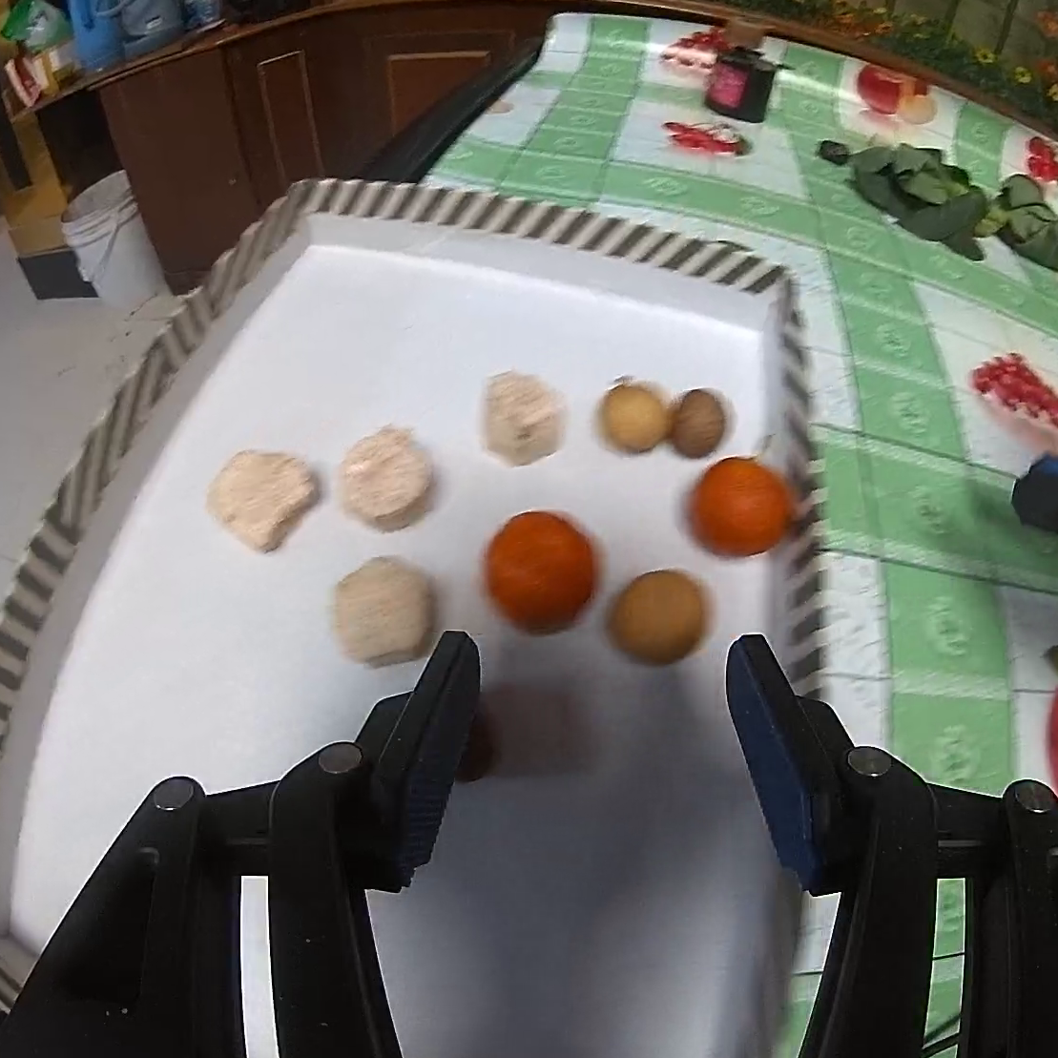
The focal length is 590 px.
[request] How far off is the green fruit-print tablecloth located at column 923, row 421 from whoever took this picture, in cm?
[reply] ~23.9 centimeters
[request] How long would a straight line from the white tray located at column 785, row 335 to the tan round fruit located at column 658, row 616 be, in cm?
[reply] ~13.3 centimeters
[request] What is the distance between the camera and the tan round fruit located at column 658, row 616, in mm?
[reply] ~154 millimeters
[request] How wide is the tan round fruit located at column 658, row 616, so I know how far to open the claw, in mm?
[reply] ~26 millimeters
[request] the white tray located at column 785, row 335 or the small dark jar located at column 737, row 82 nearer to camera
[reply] the white tray
